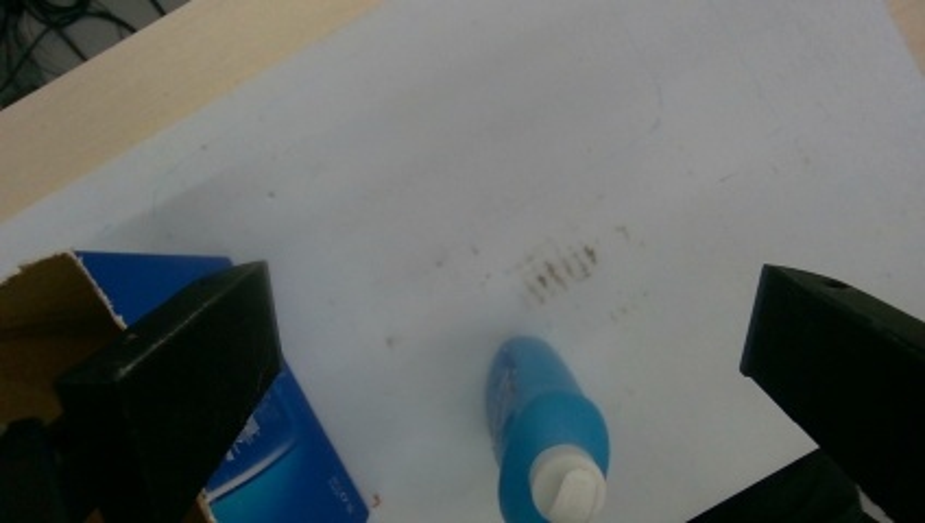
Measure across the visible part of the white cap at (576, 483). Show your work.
Real span ≈ 3.1 cm
Endpoints: (531, 483), (605, 483)
Span in the image = 605 - 531 = 74 px
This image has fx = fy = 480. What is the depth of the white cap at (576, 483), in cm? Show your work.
Distance = focal length · real span / span in the image = 480 · 3.1 / 74 = 20.1 cm
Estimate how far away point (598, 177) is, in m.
0.389
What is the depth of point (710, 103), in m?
0.388
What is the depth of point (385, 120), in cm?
38.9
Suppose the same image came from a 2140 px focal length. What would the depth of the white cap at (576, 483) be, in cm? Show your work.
Distance = focal length · real span / span in the image = 2140 · 3.1 / 74 = 89.6 cm
